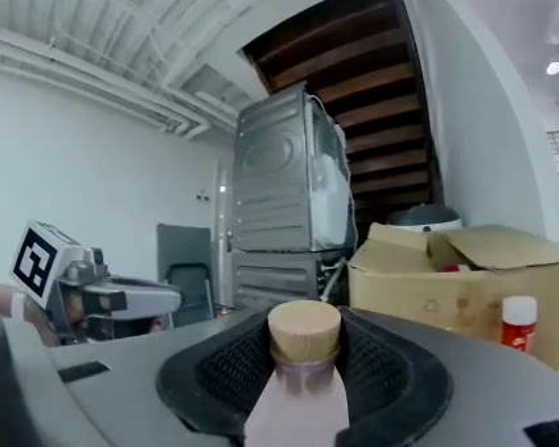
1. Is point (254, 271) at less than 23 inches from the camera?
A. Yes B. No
B. No
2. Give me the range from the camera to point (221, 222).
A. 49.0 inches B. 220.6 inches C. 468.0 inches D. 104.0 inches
D. 104.0 inches
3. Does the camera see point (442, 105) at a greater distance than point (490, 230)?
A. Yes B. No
A. Yes
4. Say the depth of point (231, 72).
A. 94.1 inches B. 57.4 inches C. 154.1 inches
B. 57.4 inches
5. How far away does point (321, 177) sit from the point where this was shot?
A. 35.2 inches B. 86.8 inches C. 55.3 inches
A. 35.2 inches
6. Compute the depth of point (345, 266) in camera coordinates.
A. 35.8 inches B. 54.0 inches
A. 35.8 inches
